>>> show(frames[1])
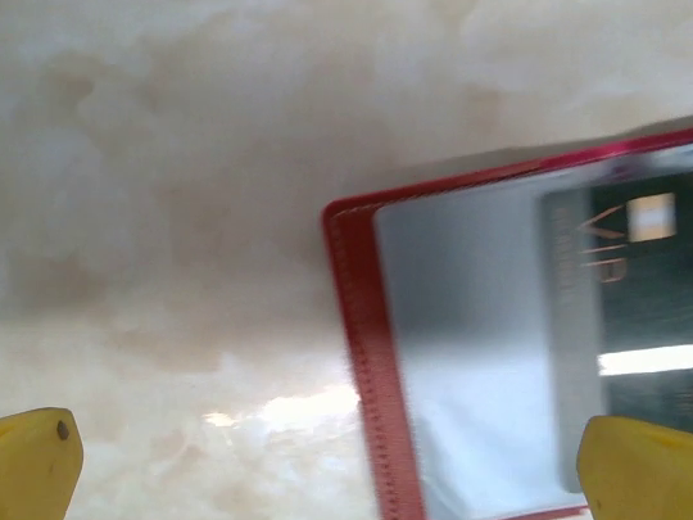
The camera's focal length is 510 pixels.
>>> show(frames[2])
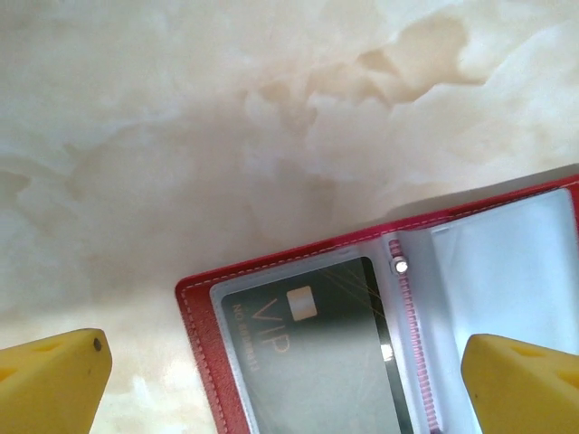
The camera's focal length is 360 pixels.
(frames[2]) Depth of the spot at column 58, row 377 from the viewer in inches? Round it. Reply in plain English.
The spot at column 58, row 377 appears at a camera distance of 3 inches.
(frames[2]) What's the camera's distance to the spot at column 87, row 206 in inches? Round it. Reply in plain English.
From where the picture was taken, the spot at column 87, row 206 is about 5 inches away.
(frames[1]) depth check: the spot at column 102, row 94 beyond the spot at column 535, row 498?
no
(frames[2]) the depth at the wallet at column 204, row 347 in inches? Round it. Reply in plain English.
The wallet at column 204, row 347 lies at roughly 5 inches from the camera.
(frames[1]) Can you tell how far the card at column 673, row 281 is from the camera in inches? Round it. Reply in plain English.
The range from the camera to the card at column 673, row 281 is 5 inches.
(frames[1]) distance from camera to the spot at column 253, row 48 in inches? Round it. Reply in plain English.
The depth of the spot at column 253, row 48 is 5 inches.
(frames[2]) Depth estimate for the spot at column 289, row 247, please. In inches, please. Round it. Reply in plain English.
The spot at column 289, row 247 has a depth from the camera of 5 inches.
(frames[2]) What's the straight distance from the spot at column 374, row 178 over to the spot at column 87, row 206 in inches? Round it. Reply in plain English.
A string stretched from the spot at column 374, row 178 to the spot at column 87, row 206 would measure 4 inches.
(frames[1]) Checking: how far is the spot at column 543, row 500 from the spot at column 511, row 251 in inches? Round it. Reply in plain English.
Measured in 3D, the distance from the spot at column 543, row 500 to the spot at column 511, row 251 is 3 inches.
